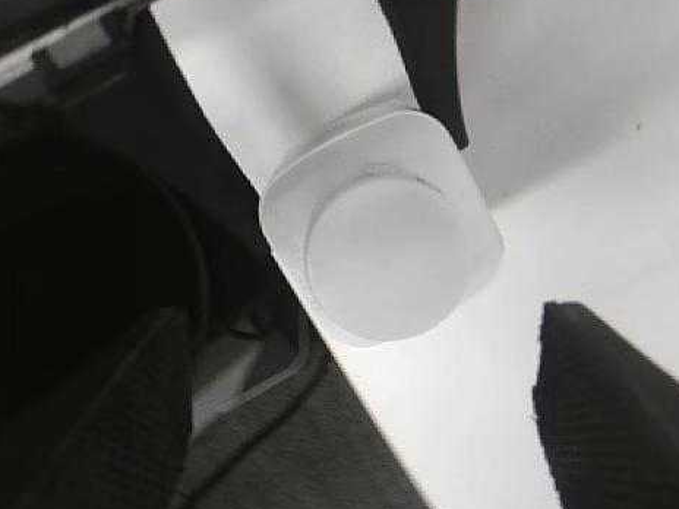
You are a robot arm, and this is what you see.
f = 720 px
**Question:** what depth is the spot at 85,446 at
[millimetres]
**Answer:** 84

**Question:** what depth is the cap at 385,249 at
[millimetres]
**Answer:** 169

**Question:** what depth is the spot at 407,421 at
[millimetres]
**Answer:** 315

